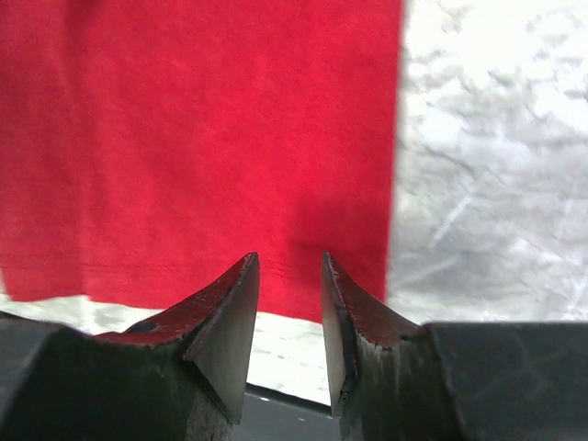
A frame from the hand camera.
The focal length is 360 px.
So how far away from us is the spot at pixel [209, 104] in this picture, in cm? Approximately 16.2 centimetres.
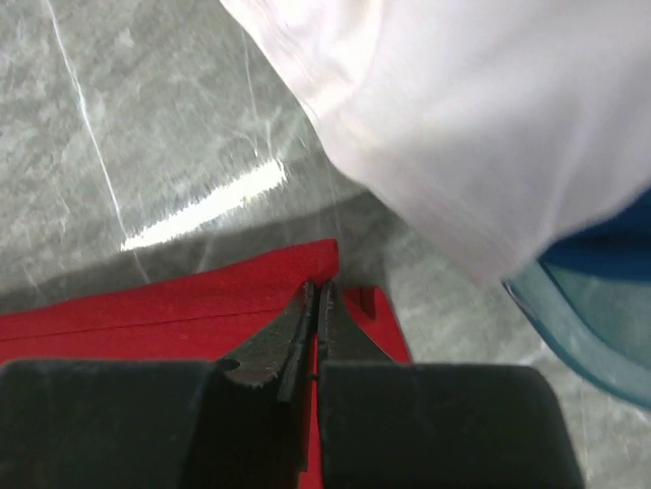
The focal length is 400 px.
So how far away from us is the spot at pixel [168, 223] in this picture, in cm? Approximately 22.6 centimetres.
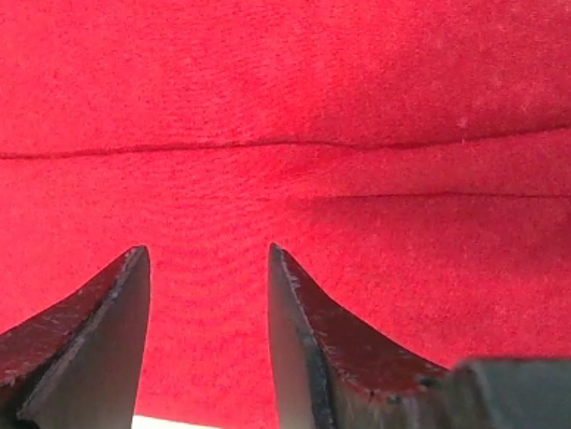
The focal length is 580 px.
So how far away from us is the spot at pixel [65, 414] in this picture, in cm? Approximately 7.5 centimetres.
